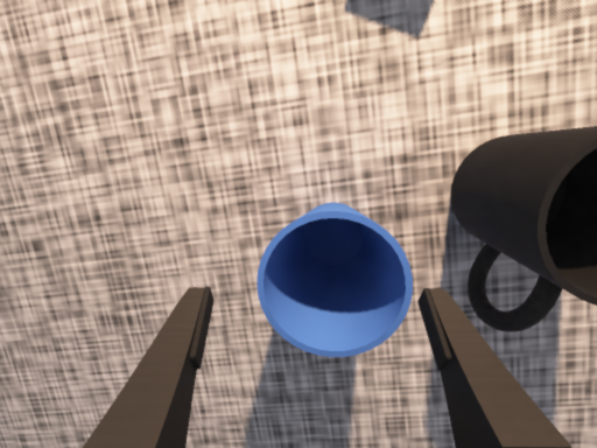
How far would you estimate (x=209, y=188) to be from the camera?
0.795 ft

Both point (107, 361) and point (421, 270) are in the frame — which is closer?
point (421, 270)

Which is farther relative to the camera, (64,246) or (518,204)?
(64,246)

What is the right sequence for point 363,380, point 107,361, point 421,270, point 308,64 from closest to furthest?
point 308,64, point 421,270, point 363,380, point 107,361

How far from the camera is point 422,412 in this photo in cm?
26.2

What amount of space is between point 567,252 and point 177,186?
0.247 metres

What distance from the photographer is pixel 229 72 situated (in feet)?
0.737

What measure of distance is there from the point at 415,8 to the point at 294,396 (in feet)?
0.944

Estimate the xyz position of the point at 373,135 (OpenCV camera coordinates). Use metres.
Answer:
(0.050, -0.059, 0.223)

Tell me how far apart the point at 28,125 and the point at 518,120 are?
339 mm

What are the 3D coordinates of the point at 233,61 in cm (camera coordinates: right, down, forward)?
(-4.3, -10.8, 22.3)

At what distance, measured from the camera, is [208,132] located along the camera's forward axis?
0.768ft

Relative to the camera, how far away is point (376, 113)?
0.220m

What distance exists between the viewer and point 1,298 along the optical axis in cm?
28.0

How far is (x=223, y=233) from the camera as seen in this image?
0.815 feet

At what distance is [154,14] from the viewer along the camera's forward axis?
0.728ft

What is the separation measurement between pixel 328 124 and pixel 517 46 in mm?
122
